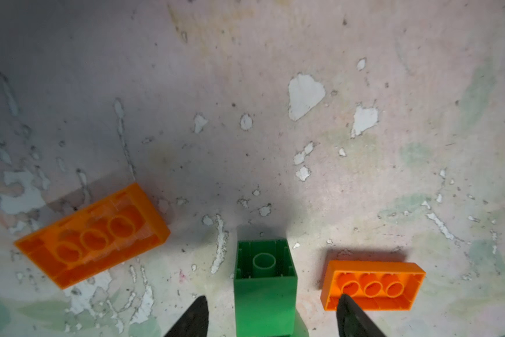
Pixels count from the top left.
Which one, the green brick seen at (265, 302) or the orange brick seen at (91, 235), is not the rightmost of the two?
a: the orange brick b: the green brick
a: the orange brick
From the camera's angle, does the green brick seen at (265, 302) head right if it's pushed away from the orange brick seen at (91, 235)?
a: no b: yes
b: yes
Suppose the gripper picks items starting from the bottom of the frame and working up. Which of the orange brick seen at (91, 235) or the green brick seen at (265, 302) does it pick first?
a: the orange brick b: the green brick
b: the green brick
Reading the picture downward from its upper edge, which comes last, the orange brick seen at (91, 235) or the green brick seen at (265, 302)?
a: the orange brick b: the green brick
b: the green brick
